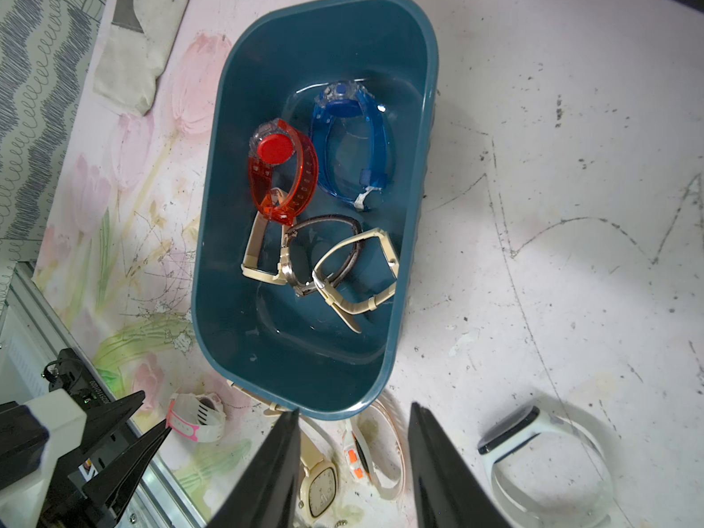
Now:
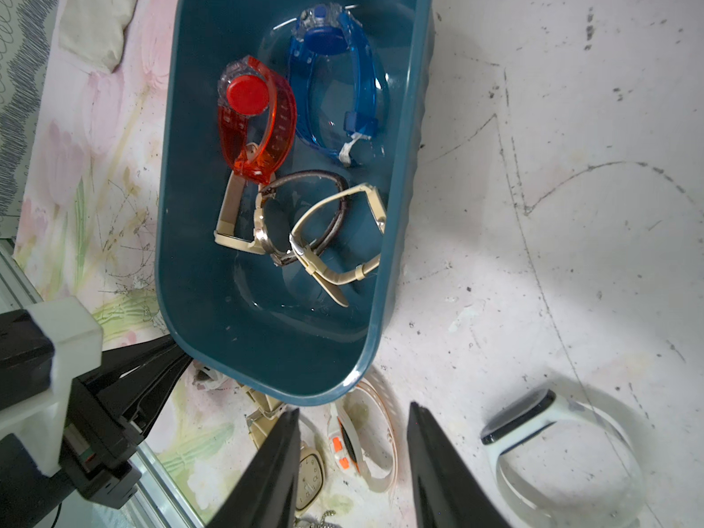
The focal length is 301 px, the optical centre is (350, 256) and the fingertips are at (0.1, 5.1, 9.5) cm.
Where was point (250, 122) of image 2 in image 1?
[274, 169]
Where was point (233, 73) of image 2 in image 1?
[264, 132]
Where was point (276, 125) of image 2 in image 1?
[302, 179]
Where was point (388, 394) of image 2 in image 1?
[396, 411]
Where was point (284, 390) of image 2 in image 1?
[306, 406]
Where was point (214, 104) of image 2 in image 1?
[246, 155]
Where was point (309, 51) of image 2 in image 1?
[328, 114]
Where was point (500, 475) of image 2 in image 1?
[495, 482]
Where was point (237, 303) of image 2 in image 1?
[259, 327]
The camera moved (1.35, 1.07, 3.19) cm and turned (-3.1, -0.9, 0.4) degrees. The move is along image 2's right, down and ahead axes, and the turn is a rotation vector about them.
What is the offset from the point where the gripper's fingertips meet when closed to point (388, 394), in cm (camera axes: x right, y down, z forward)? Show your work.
In image 1: (396, 411)
Lens distortion: small, but non-square pixels can throw off triangulation
Depth by eye ≈ 20.4 cm
Right of the camera ≈ 2.6 cm
Down from the camera ≈ 8.7 cm
Offset = (right, down, depth) - fingertips = (2.6, 8.7, 20.4) - (0.1, 5.1, 9.5) = (2.5, 3.6, 10.9) cm
Would the fingertips close on that exact spot? no
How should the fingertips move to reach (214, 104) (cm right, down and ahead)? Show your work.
In image 1: (246, 155)
Lens distortion: small, but non-square pixels can throw off triangulation
Depth by eye ≈ 21.7 cm
Right of the camera ≈ -9.8 cm
Down from the camera ≈ -10.2 cm
Offset = (right, down, depth) - fingertips = (-9.8, -10.2, 21.7) - (0.1, 5.1, 9.5) = (-9.9, -15.3, 12.2) cm
Would the fingertips close on that exact spot? no
